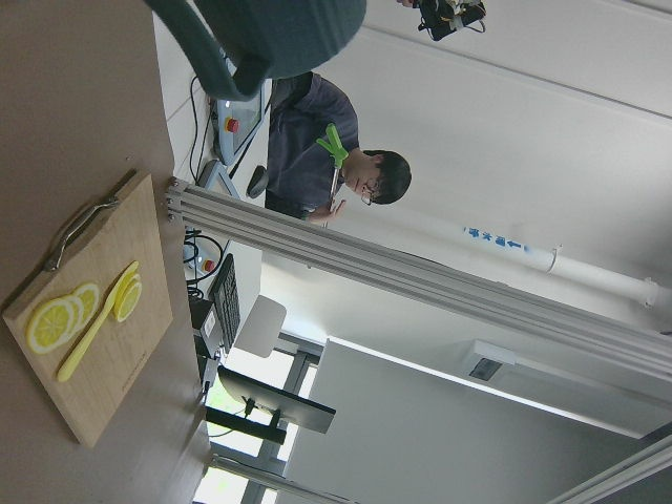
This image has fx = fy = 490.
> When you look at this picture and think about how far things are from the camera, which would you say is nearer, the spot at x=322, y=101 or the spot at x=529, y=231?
In the depth comparison of the spot at x=322, y=101 and the spot at x=529, y=231, the closer one is the spot at x=322, y=101.
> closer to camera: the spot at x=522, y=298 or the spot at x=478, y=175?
For the spot at x=522, y=298 versus the spot at x=478, y=175, closer to the camera is the spot at x=522, y=298.
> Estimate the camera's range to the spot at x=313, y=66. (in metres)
The distance between the lens and the spot at x=313, y=66 is 0.23 metres.
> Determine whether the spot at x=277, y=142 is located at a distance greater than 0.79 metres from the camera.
yes
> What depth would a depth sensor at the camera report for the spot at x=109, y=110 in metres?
In camera coordinates, the spot at x=109, y=110 has a depth of 0.52 metres.
